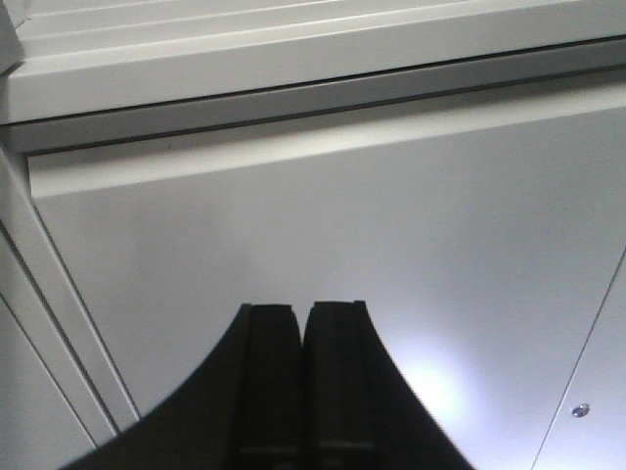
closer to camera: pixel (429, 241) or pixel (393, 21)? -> pixel (393, 21)
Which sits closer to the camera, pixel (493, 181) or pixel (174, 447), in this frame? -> pixel (174, 447)
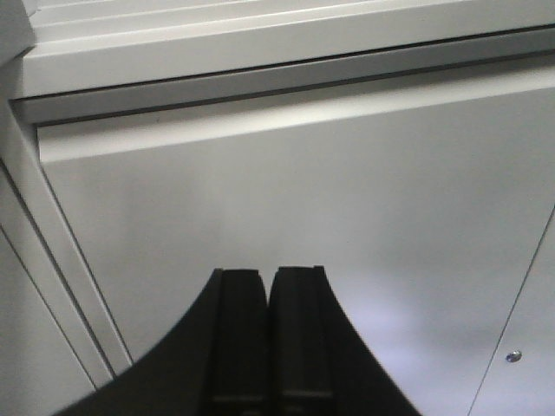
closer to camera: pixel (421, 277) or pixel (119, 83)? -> pixel (119, 83)
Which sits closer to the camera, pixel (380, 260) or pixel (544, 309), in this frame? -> pixel (380, 260)
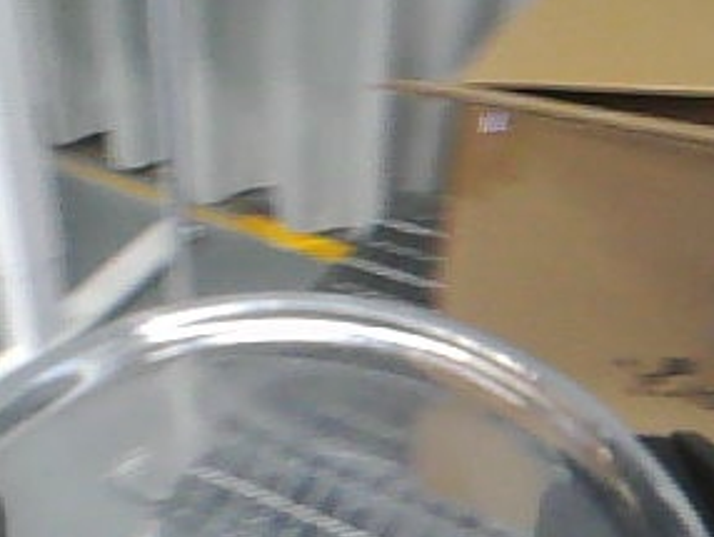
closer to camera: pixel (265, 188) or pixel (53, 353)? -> pixel (53, 353)
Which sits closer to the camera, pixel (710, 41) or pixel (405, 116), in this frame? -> pixel (710, 41)
